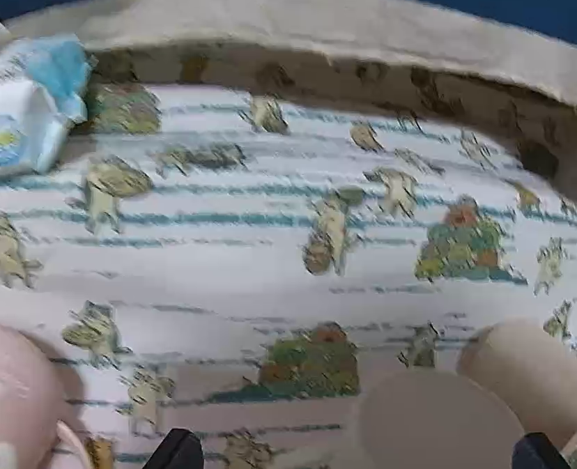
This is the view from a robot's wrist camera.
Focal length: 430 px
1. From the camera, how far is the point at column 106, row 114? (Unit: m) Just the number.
0.289
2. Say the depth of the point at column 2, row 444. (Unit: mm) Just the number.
157
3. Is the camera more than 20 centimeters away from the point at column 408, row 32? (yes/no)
Yes.
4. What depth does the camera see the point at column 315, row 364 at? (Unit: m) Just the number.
0.300
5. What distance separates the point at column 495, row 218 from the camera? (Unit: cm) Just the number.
28.4
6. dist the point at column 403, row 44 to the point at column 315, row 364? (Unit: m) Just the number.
0.231
